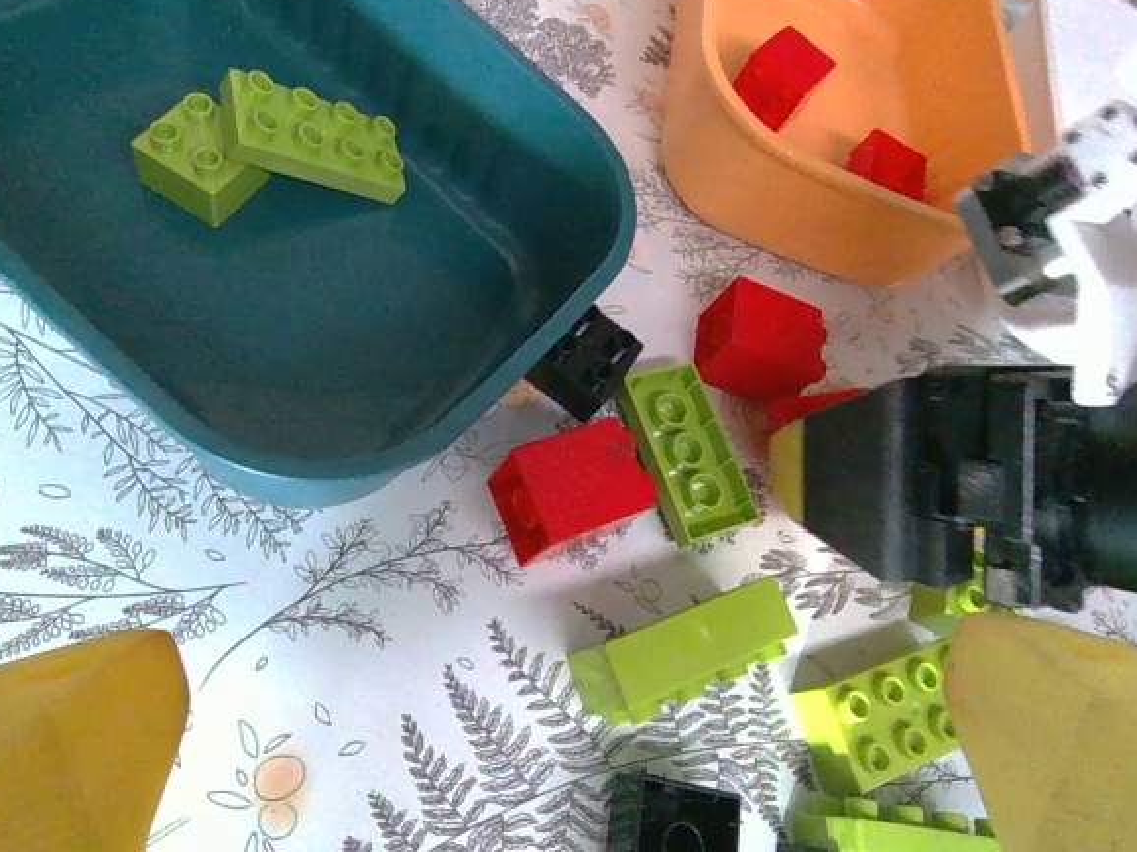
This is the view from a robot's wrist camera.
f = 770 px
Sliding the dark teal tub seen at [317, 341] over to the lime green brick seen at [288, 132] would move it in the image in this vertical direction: up.
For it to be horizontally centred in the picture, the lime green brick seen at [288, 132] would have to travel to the right.
